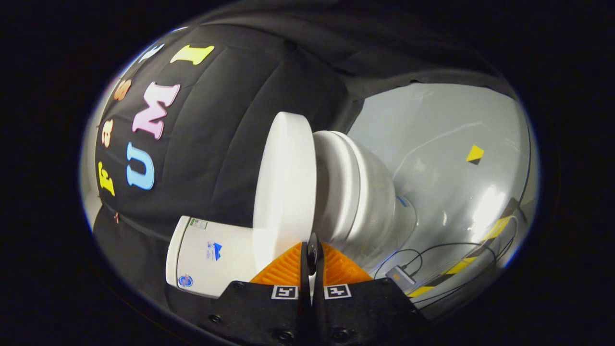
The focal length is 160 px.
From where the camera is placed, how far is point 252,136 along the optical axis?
2.359 ft

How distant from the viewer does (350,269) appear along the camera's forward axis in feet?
0.298

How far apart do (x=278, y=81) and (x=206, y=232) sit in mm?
802

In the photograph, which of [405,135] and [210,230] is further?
[405,135]

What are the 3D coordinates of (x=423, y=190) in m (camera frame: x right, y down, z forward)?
(0.332, 0.036, 0.385)

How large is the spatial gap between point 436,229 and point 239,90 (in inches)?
38.48

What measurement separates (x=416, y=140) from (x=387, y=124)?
7.56 inches

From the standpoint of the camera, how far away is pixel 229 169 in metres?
0.749

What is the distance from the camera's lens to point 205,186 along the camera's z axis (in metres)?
0.731

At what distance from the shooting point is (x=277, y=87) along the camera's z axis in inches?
25.37

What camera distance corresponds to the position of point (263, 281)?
0.257ft

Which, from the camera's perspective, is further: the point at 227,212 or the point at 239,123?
the point at 227,212

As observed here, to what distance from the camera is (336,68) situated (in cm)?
68.2

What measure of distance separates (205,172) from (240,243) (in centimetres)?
52.9

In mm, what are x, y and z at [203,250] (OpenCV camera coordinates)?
(-299, 226, 316)

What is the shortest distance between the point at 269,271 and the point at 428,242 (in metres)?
0.433

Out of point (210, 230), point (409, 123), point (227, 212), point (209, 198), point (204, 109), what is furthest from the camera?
point (227, 212)

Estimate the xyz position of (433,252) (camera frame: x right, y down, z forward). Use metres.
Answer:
(0.328, 0.226, 0.282)

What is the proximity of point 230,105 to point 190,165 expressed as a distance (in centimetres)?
41.1

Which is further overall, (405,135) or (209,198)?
(209,198)

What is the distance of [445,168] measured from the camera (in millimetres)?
327

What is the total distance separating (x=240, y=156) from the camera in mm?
742

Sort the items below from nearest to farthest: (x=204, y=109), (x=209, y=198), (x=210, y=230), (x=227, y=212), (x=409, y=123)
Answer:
(x=210, y=230), (x=409, y=123), (x=204, y=109), (x=209, y=198), (x=227, y=212)
